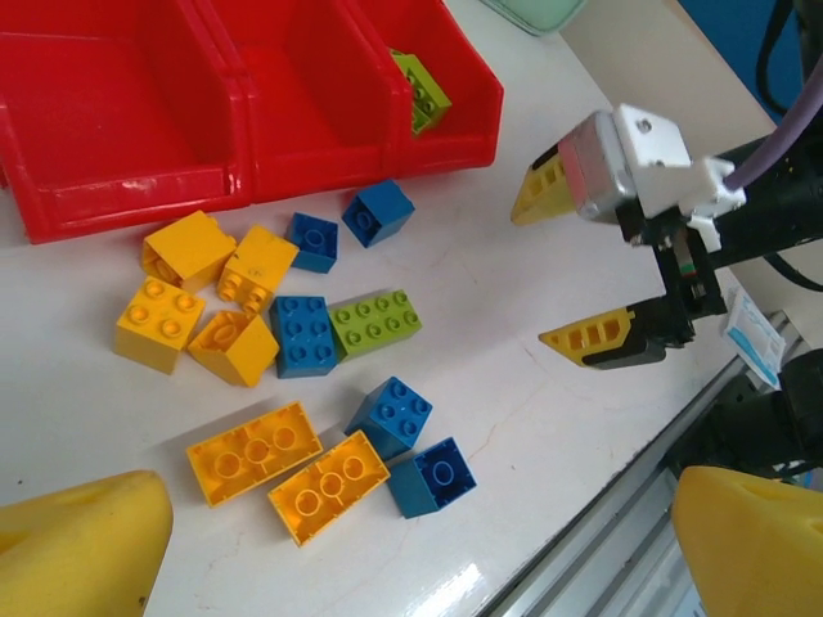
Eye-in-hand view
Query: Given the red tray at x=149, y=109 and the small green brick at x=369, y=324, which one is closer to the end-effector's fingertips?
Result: small green brick
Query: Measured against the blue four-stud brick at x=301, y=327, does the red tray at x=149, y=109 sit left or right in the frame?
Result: left
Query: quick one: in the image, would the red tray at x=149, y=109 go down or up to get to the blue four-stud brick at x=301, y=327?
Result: down
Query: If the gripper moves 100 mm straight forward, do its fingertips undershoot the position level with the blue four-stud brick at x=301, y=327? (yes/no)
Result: yes
